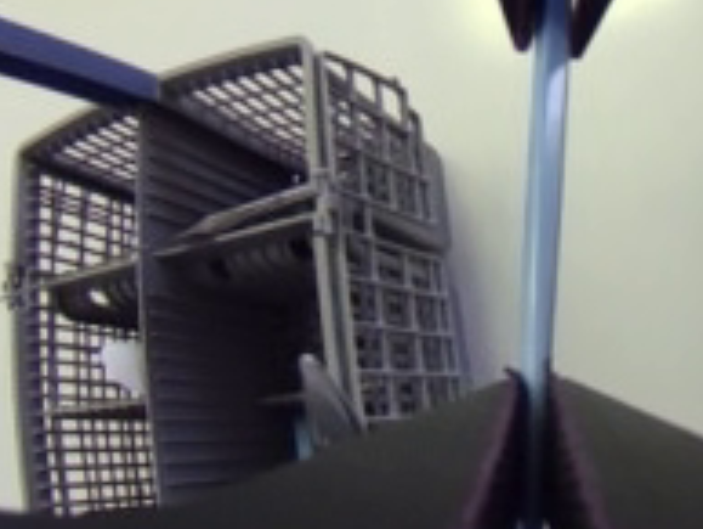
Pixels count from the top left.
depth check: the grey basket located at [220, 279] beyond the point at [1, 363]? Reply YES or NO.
NO
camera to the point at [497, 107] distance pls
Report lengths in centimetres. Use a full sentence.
The point at [497, 107] appears at a camera distance of 35.7 centimetres.
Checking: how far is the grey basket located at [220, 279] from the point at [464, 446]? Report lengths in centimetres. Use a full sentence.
distance from the grey basket located at [220, 279] to the point at [464, 446] is roughly 23.5 centimetres
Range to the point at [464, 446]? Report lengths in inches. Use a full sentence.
Looking through the camera, the point at [464, 446] is about 3.1 inches away.
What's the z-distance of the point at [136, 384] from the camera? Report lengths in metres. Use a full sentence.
The point at [136, 384] appears at a camera distance of 0.287 metres.
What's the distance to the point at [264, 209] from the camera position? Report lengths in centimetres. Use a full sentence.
From the viewpoint of this photo, the point at [264, 209] is 28.2 centimetres away.
